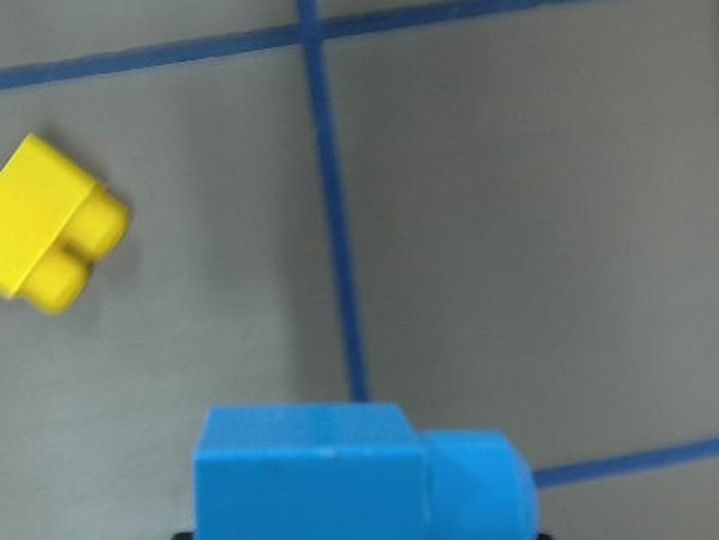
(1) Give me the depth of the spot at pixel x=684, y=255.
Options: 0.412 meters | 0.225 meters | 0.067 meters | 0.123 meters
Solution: 0.412 meters
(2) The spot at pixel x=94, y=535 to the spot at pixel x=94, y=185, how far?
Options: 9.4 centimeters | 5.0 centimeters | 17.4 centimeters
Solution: 17.4 centimeters
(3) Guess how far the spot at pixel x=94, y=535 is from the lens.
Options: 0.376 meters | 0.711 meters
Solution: 0.376 meters
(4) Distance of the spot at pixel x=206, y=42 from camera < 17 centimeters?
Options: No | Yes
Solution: No
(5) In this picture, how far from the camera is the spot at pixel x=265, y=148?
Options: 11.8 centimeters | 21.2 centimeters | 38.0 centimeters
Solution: 38.0 centimeters
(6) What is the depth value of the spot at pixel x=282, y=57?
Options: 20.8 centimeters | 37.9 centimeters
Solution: 37.9 centimeters
